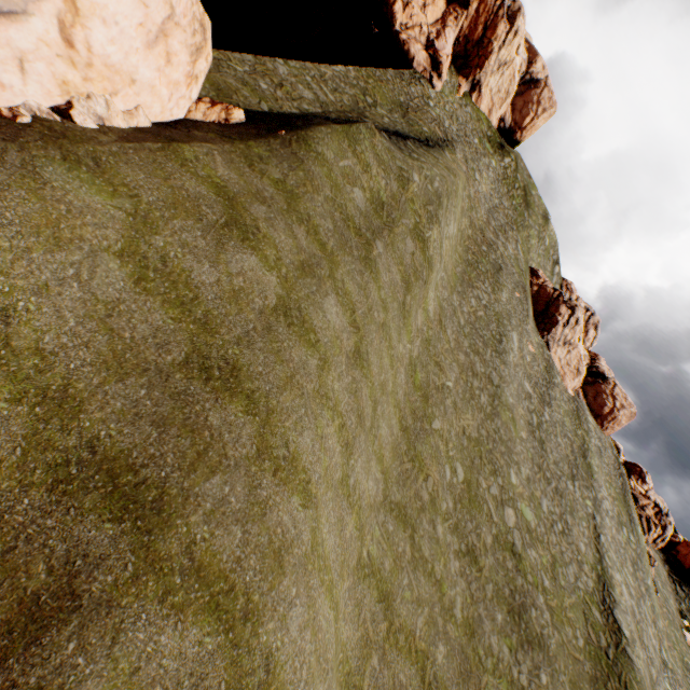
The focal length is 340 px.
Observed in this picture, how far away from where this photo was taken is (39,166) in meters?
7.93

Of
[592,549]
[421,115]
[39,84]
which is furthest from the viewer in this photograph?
[421,115]

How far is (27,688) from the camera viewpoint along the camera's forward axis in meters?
5.29

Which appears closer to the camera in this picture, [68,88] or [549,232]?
[68,88]

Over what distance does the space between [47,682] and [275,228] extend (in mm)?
11910

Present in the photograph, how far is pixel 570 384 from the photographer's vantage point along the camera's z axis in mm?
44781

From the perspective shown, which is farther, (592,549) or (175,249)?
(592,549)

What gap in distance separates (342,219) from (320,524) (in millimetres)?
12652

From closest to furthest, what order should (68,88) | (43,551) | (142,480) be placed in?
1. (43,551)
2. (142,480)
3. (68,88)

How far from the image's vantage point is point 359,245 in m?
16.3

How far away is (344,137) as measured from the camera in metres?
18.1

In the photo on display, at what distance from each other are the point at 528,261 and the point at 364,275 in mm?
45843

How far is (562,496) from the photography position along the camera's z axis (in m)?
30.0

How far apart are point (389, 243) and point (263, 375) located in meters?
12.0

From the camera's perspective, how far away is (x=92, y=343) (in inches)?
304

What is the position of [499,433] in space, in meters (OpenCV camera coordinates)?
(11.90, 6.84, 26.55)

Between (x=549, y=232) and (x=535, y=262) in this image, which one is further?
(x=549, y=232)

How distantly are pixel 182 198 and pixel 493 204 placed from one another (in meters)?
46.8

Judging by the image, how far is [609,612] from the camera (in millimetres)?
25453

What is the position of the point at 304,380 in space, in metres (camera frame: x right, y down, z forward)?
(-1.30, 1.13, 11.10)

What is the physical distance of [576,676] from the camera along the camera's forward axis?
20312 millimetres

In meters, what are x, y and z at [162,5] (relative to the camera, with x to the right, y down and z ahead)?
(-5.83, -10.82, 11.01)

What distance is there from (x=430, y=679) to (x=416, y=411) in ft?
37.5
